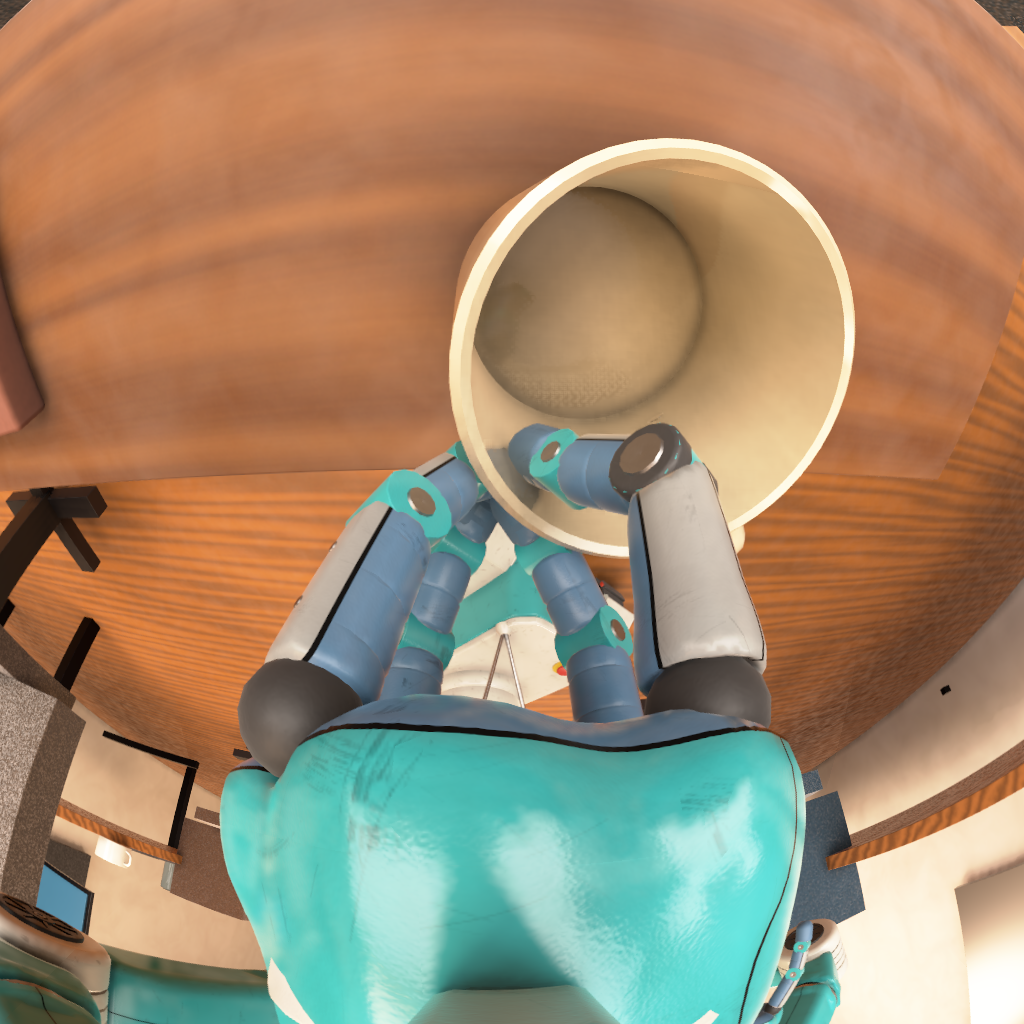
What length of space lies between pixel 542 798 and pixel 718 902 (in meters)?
0.020

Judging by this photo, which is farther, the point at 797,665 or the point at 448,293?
the point at 797,665

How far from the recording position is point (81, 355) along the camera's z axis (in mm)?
147

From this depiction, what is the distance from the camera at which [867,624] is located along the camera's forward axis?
121.4cm

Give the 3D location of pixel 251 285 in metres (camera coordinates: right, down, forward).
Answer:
(-0.103, -0.090, 0.142)

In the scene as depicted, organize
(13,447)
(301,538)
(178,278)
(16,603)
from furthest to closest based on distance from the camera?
1. (16,603)
2. (301,538)
3. (13,447)
4. (178,278)

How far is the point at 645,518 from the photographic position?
64 mm

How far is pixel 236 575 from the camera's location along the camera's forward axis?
37.47 inches

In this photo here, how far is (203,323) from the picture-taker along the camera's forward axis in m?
0.150

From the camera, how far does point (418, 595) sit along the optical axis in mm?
109

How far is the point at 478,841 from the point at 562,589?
0.285 ft

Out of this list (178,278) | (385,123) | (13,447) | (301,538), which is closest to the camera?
(385,123)

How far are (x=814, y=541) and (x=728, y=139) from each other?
41.51 inches

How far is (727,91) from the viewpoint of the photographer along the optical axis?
3.79 inches

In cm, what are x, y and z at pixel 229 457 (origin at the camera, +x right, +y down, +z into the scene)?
(-14.2, -2.7, 19.6)

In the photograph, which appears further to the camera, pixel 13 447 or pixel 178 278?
pixel 13 447

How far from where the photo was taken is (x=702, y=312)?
0.150 meters

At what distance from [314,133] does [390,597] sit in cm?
15.9

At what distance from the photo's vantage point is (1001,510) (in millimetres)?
873

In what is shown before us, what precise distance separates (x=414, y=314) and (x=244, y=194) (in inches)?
3.37

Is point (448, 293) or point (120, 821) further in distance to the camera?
point (120, 821)

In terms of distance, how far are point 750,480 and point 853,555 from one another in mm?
1196

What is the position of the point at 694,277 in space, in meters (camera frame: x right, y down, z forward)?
(0.067, -0.086, 0.142)
